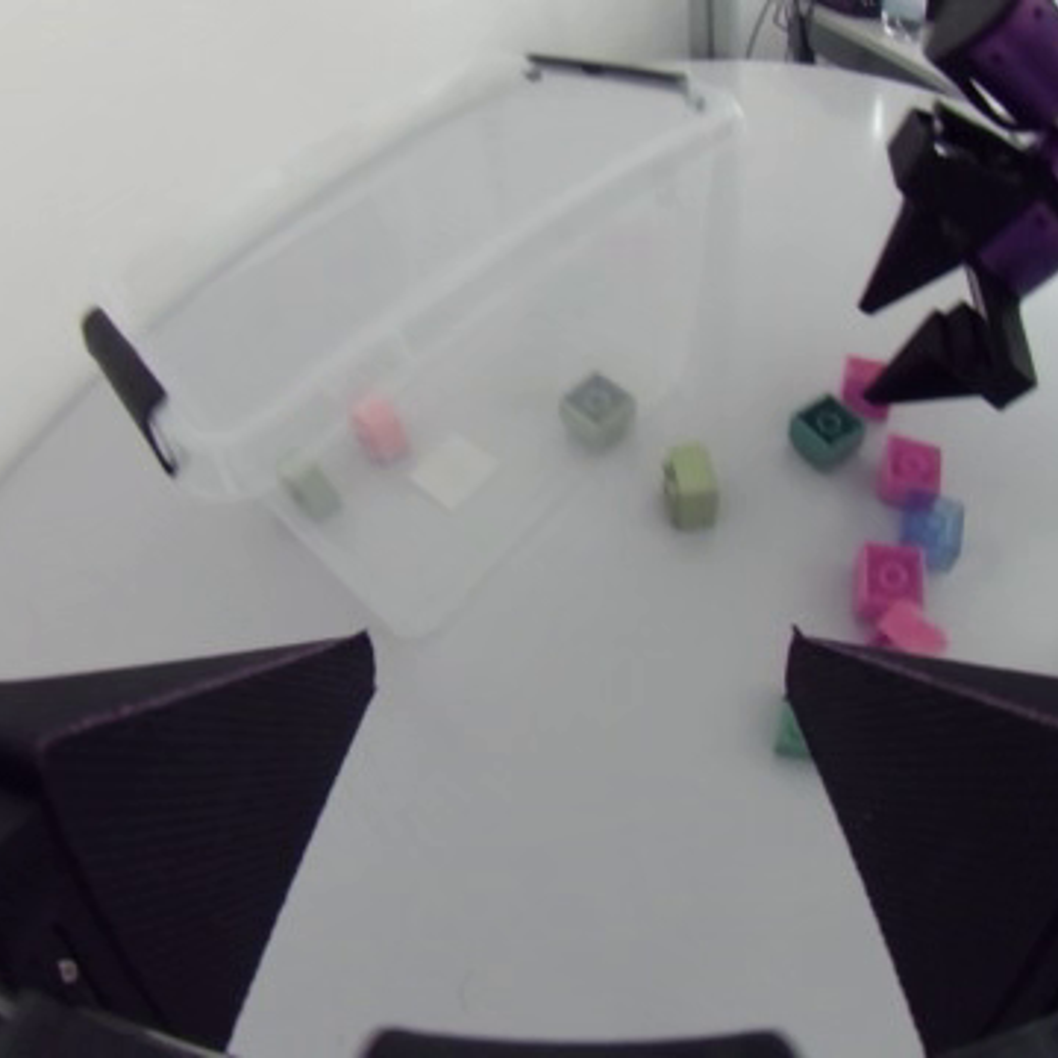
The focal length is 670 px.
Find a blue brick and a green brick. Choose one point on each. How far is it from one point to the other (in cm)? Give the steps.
Blue brick: pixel (936, 524), depth ≈ 30.0 cm
Green brick: pixel (686, 465), depth ≈ 32.6 cm
Offset in the image plane ≈ 13.0 cm
Depth offset = 32.6 − 30.0 = 2.6 cm
Total distance = √(offset in the image plane² + depth offset²) = √(13.0² + 2.6²) = 13.3 cm
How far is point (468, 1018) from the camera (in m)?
0.204
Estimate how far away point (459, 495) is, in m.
0.281
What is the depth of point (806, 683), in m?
0.099
